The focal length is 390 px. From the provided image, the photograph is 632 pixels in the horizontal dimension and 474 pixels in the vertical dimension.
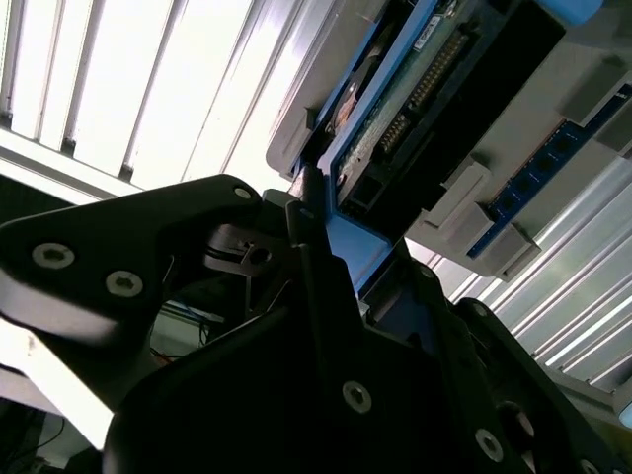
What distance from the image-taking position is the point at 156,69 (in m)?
0.239

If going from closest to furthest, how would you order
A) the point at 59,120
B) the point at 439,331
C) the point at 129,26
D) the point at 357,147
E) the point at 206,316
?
the point at 439,331 → the point at 357,147 → the point at 129,26 → the point at 59,120 → the point at 206,316

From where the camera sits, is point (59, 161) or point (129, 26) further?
point (59, 161)

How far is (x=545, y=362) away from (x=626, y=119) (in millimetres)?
248

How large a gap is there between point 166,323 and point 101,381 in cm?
134.3

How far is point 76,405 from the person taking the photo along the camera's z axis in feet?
0.219

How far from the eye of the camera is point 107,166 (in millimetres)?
273

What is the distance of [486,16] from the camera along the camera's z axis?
0.349 ft

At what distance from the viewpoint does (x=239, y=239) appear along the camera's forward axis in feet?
0.350

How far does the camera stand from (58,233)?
0.075 meters

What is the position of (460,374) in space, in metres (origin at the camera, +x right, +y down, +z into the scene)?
(0.031, 0.030, 0.083)

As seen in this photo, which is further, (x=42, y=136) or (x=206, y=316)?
(x=206, y=316)

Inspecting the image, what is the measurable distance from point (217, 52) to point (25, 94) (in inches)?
5.05

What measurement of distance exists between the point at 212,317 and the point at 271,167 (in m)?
0.977

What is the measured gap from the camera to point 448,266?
0.318 m

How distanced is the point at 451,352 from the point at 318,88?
0.190 metres

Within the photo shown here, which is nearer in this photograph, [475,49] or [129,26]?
[475,49]

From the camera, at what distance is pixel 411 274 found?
12.4cm

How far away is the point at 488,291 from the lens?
333 millimetres

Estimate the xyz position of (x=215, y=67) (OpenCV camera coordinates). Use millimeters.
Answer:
(-61, -102, 238)

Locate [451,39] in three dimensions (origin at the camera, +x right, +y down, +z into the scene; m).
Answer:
(0.039, -0.056, 0.111)

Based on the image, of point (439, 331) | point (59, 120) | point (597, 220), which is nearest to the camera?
point (439, 331)

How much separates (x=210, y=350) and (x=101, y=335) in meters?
0.019
